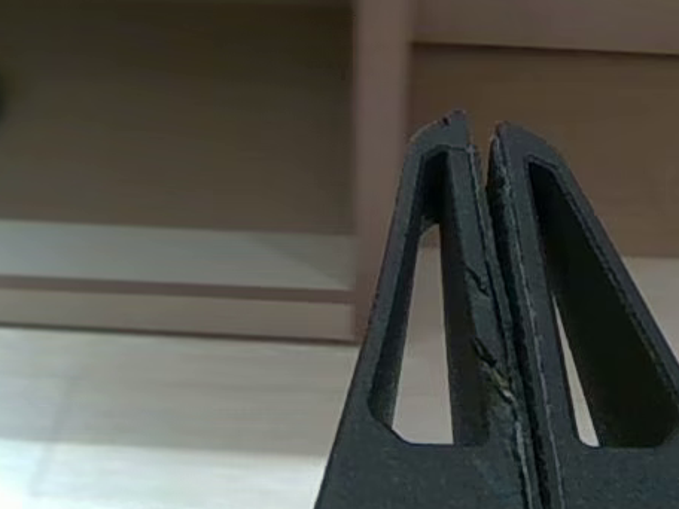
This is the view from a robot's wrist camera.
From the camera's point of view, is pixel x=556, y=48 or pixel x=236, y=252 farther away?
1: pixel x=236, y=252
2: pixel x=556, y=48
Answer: 2
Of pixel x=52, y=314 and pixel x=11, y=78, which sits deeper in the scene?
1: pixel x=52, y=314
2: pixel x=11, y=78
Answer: 2
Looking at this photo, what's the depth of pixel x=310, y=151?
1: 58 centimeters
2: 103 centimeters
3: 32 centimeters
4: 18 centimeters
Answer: 2
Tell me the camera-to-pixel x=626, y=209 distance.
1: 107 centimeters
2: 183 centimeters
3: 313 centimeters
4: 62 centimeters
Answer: 1
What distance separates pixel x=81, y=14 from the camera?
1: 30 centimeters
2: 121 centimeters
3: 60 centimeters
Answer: 2
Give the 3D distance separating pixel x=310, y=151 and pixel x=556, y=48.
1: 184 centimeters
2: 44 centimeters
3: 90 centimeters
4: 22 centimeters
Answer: 2
